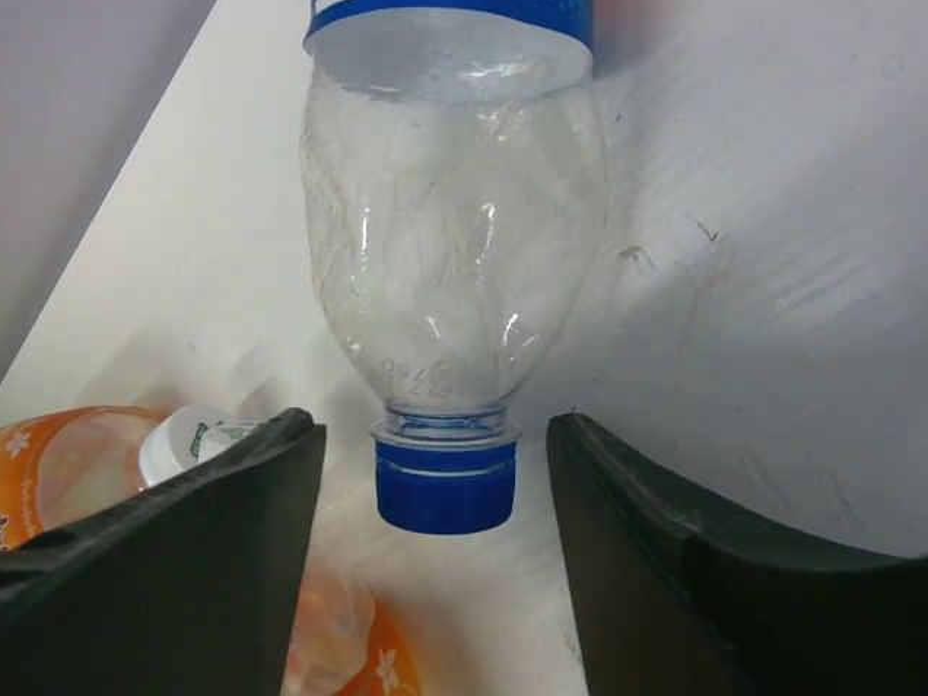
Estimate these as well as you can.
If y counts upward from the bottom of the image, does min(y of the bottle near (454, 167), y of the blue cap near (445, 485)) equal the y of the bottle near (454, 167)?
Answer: No
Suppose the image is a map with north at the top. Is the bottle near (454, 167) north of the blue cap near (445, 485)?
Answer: Yes
